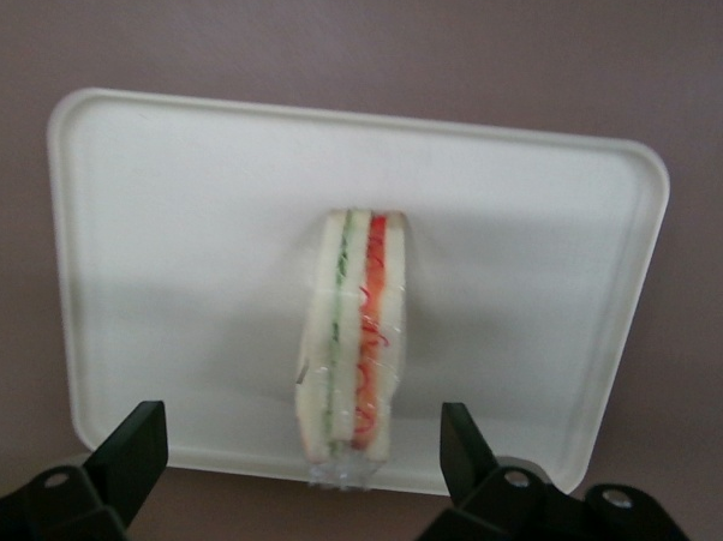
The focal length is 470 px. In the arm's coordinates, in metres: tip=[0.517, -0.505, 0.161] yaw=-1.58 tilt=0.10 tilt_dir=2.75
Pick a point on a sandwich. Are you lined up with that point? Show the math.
Sandwich: pixel (351, 338)
Spot straight below the gripper: (326, 305)
Gap right in the image: about 0.015 m
Gap up in the image: about -0.015 m
Image right, in the arm's axes = (cos(yaw), sin(yaw)) = (cos(-1.58), sin(-1.58)) = (-0.009, -1.000)
Image up, in the arm's axes = (-sin(yaw), cos(yaw)) = (1.000, -0.009)
Move = gap right * image right + gap up * image up = 0.015 * (-0.009, -1.000) + (-0.015) * (1.000, -0.009) = (-0.015, -0.015) m
Goal = tip + move = (0.517, -0.505) + (-0.015, -0.015) = (0.502, -0.520) m
Length of the move = sqrt((-0.015)^2 + (-0.015)^2) = 0.021 m
Lined up (within 0.02 m)? 0.021 >= 0.02, so no
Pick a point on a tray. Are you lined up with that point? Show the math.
Tray: pixel (171, 205)
Spot straight below the gripper: (326, 305)
Gap right in the image: about -0.102 m
Gap up in the image: about 0.049 m
Image right, in the arm's axes = (cos(yaw), sin(yaw)) = (cos(-1.58), sin(-1.58)) = (-0.009, -1.000)
Image up, in the arm's axes = (-sin(yaw), cos(yaw)) = (1.000, -0.009)
Move = gap right * image right + gap up * image up = -0.102 * (-0.009, -1.000) + 0.049 * (1.000, -0.009) = (0.050, 0.102) m
Goal = tip + move = (0.517, -0.505) + (0.050, 0.102) = (0.567, -0.403) m
Length of the move = sqrt(0.050^2 + 0.102^2) = 0.114 m
Lined up (within 0.02 m)? 0.114 >= 0.02, so no
